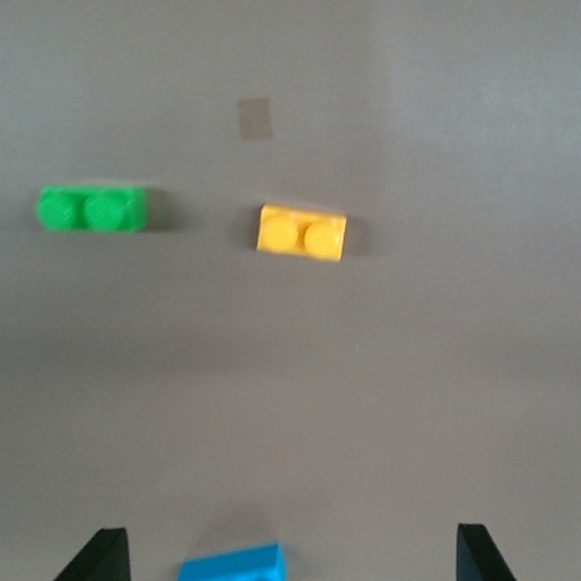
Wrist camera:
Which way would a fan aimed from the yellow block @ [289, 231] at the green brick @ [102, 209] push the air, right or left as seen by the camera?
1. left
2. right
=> 1.
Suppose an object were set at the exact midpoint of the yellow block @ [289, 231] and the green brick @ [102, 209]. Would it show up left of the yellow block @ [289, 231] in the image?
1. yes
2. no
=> 1.
